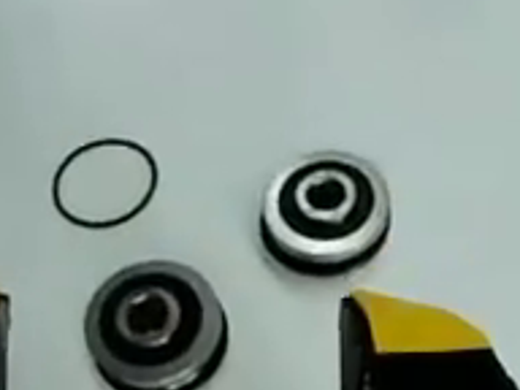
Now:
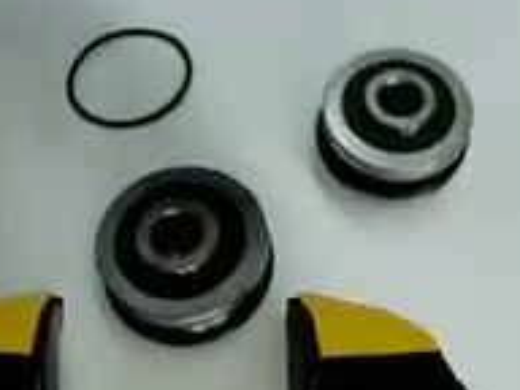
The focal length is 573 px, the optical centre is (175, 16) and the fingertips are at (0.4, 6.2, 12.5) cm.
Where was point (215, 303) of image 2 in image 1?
[183, 365]
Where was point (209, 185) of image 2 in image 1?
[172, 276]
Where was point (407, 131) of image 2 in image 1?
[334, 221]
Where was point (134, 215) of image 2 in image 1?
[113, 301]
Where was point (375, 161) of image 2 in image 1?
[308, 248]
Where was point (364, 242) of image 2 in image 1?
[303, 312]
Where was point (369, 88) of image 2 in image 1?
[300, 188]
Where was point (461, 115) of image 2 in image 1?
[380, 203]
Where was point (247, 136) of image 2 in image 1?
[204, 231]
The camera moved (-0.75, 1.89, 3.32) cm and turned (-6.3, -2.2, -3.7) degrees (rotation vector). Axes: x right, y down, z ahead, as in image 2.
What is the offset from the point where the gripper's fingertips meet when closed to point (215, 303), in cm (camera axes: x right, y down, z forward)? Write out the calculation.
Match in image 1: (183, 365)
Lens distortion: too large to triangulate
Depth ≈ 11.4 cm
Right of the camera ≈ 0.9 cm
Down from the camera ≈ 6.3 cm
From the fingertips = (right, down, depth) - fingertips = (0.9, 6.3, 11.4) - (0.4, 6.2, 12.5) = (0.5, 0.1, -1.1) cm
Between the fingers? yes
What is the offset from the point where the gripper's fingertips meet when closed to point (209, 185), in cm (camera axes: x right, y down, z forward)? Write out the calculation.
Match in image 1: (172, 276)
Lens distortion: too large to triangulate
Depth ≈ 13.6 cm
Right of the camera = (x - centre x) * depth / focal length = (209 - 175) * 13.6 / 573 = 0.8 cm
Down from the camera = (y - centre y) * depth / focal length = (185 - 16) * 13.6 / 573 = 4.0 cm
From the fingertips = (right, down, depth) - fingertips = (0.8, 4.0, 13.6) - (0.4, 6.2, 12.5) = (0.4, -2.2, 1.1) cm
Between the fingers? no
